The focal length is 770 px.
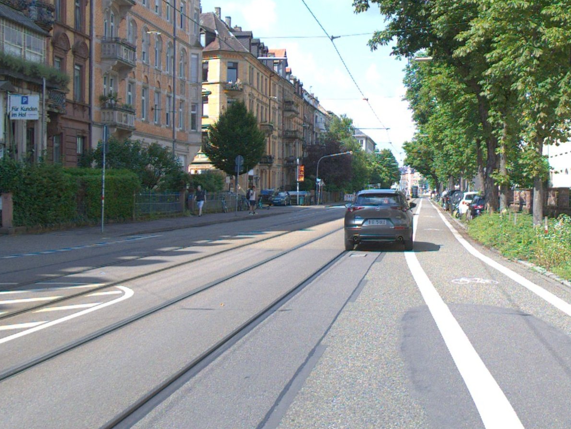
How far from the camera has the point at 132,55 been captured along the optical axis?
48826mm

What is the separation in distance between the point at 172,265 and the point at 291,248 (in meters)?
5.33

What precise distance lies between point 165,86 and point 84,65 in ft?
44.9

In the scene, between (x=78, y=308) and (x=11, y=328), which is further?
(x=78, y=308)

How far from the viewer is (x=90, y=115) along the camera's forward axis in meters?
45.4

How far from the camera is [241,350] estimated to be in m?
7.50

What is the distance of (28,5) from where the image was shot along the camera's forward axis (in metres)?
38.3

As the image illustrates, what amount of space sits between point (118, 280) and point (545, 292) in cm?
711

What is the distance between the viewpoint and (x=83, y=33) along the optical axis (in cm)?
4454

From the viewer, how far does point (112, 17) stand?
1897 inches

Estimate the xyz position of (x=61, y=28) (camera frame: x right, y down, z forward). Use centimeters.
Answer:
(-1178, -938, 4169)

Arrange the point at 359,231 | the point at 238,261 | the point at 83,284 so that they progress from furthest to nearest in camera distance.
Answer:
the point at 359,231 → the point at 238,261 → the point at 83,284

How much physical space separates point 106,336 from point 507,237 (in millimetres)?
13782

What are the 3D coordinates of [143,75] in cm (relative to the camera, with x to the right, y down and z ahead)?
(-964, -907, 5361)

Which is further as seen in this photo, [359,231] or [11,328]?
[359,231]

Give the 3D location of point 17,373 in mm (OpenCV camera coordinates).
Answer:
(-2247, 1269, 6802)

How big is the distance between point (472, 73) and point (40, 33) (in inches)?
767

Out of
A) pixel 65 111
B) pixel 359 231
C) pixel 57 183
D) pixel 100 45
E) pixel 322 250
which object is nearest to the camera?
pixel 359 231

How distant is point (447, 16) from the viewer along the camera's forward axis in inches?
1069

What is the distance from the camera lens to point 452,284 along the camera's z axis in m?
12.6

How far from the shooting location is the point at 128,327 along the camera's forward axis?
29.5 ft

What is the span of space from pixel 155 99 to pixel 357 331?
49235mm

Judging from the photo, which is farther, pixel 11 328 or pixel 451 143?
pixel 451 143
